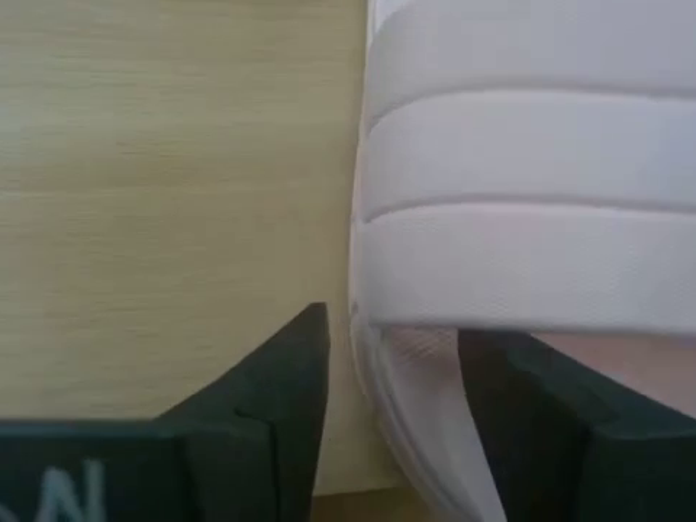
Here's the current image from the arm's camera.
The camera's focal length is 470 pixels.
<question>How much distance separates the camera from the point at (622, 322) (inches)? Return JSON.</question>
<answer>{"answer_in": 3.4}</answer>
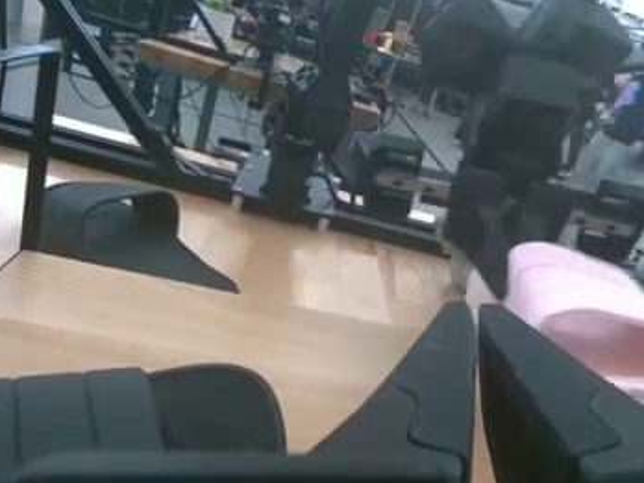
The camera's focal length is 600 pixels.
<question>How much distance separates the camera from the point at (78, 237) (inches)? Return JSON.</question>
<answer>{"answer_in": 19.3}</answer>
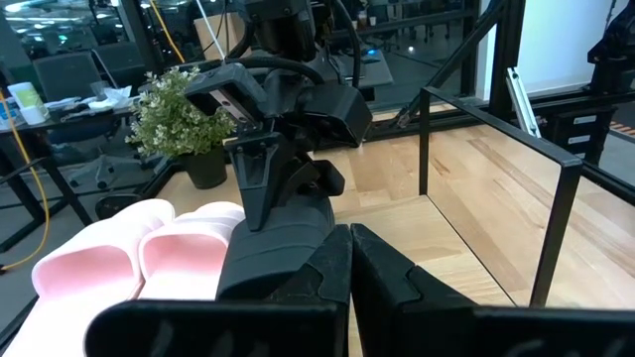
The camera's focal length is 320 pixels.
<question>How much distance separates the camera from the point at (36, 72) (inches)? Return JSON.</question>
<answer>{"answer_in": 97.2}</answer>
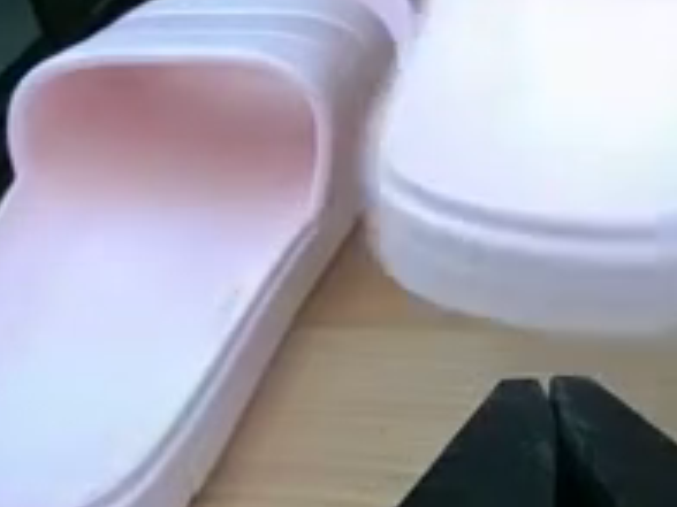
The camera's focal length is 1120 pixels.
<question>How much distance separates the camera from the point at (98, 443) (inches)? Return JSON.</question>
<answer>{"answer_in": 10.0}</answer>
